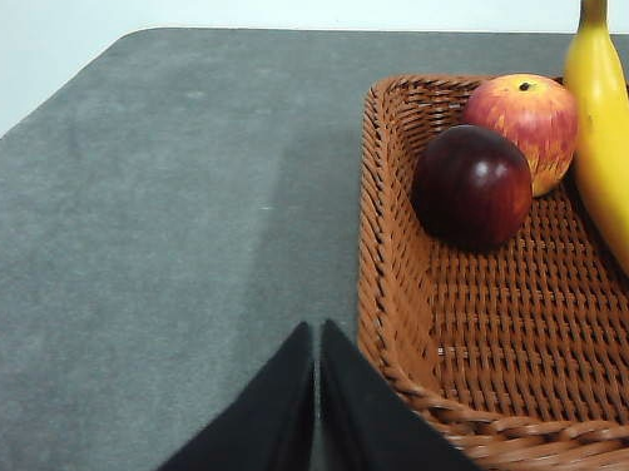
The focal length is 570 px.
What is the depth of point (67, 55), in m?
0.727
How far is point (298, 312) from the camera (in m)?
0.288
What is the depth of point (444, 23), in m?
0.681
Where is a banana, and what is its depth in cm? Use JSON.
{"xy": [623, 169], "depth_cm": 31.6}
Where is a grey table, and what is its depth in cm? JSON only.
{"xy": [133, 262], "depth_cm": 32.1}
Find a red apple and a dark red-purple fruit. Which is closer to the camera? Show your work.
Red apple: at (523, 122), depth: about 32.5 cm
Dark red-purple fruit: at (473, 186), depth: about 29.0 cm
Compare the depths: 29.0 < 32.5
Closer: dark red-purple fruit
